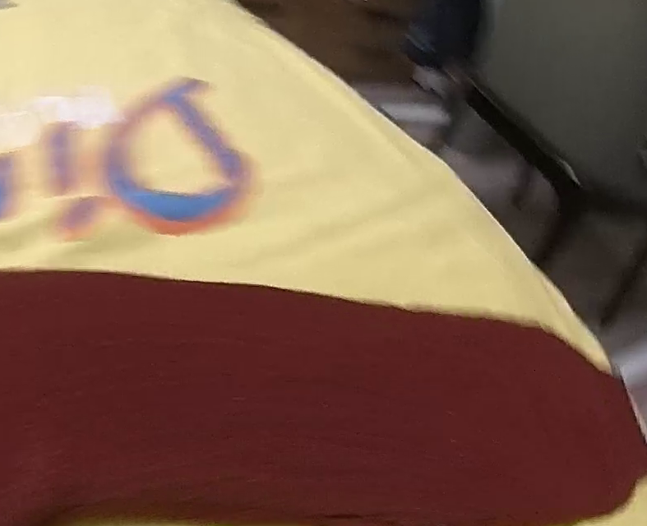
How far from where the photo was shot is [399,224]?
0.414m

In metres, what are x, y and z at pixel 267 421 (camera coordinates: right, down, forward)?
(-0.028, 0.082, 0.253)

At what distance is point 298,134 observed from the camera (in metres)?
0.484

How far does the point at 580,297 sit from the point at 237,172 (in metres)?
1.201

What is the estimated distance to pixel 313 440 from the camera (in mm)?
253

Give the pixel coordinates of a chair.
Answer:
(589,39)

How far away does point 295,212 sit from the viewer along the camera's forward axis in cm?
39.1

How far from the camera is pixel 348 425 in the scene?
265 millimetres

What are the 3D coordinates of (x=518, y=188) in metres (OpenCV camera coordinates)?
(0.631, -0.263, 1.549)

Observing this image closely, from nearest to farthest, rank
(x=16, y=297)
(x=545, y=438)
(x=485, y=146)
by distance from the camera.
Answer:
(x=16, y=297) → (x=545, y=438) → (x=485, y=146)

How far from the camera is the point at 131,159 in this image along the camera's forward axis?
0.403 metres

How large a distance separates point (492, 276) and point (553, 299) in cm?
7.9

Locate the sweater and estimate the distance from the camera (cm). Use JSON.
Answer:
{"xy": [54, 399], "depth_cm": 22.8}

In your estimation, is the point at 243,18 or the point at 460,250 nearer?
the point at 460,250

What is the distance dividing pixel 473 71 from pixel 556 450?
0.938 meters

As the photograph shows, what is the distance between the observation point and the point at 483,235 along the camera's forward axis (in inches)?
17.46

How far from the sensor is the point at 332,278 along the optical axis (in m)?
0.350

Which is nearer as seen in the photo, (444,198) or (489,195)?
(444,198)

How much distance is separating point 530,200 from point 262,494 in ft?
5.095
